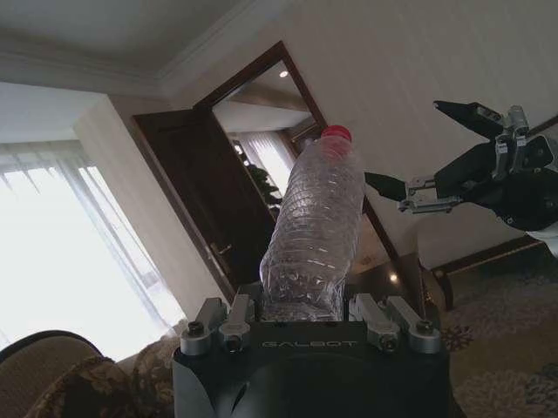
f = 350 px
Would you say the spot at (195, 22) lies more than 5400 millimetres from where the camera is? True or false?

false

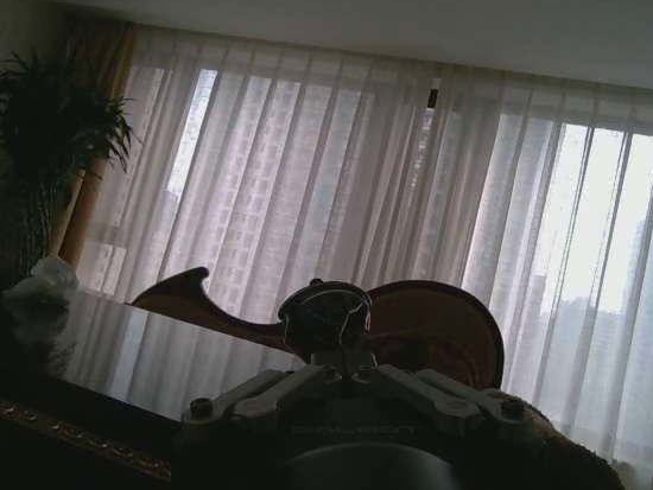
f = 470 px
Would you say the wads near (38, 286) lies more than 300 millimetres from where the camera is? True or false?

true

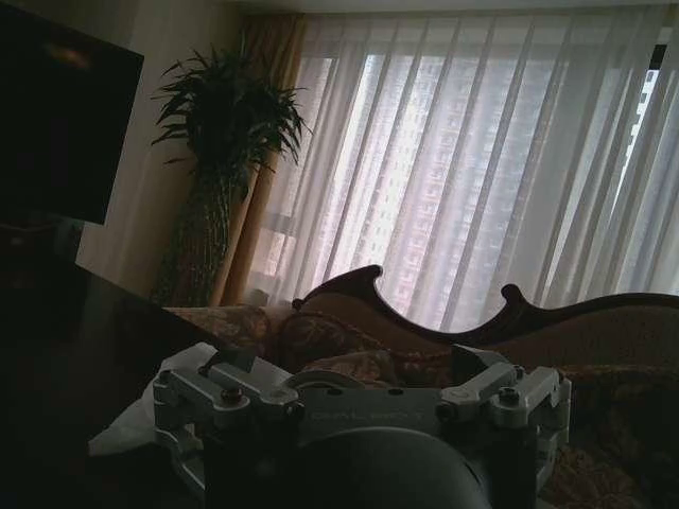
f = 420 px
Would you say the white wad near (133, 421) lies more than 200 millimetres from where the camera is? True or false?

true

